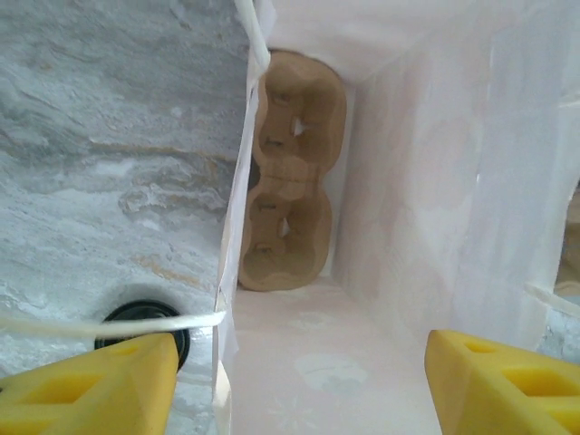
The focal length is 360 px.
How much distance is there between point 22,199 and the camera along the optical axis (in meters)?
0.34

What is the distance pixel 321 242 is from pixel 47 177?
273 mm

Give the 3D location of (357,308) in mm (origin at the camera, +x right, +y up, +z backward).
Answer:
(55, -78, -308)

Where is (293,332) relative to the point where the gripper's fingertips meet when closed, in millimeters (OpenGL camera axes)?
(-2, -44, -154)

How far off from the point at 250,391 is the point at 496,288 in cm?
12.8

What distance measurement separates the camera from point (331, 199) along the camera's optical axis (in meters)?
0.39

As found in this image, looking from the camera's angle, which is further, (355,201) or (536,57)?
(355,201)

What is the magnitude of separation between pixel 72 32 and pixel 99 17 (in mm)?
27

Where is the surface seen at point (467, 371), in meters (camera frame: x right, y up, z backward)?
(0.035, -0.031, -0.071)

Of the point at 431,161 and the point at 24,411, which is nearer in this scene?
the point at 24,411

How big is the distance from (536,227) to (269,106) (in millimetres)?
263

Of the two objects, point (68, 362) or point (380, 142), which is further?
point (380, 142)

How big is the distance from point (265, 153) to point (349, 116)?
114 mm

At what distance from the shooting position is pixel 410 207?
0.25m

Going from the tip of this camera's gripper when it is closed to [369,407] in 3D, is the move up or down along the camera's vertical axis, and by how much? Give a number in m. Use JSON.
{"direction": "down", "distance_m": 0.057}

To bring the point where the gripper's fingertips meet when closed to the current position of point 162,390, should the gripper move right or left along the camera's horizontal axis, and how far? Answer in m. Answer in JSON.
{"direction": "left", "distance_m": 0.033}

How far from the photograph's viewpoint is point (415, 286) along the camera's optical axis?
0.23m

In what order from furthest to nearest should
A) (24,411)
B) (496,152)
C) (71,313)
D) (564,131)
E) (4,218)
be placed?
(71,313)
(4,218)
(496,152)
(564,131)
(24,411)

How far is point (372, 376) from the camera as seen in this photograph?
198 mm

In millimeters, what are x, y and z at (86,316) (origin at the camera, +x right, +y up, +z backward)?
(-214, -101, -362)

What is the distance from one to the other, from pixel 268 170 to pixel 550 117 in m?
0.21

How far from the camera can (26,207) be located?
33.8 cm

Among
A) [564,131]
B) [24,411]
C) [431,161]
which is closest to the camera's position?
[24,411]

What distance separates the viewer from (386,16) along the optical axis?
22.4 cm

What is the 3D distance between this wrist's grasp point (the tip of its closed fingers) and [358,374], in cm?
12.3

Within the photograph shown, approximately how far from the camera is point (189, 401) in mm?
395

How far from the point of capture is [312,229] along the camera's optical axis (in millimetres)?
361
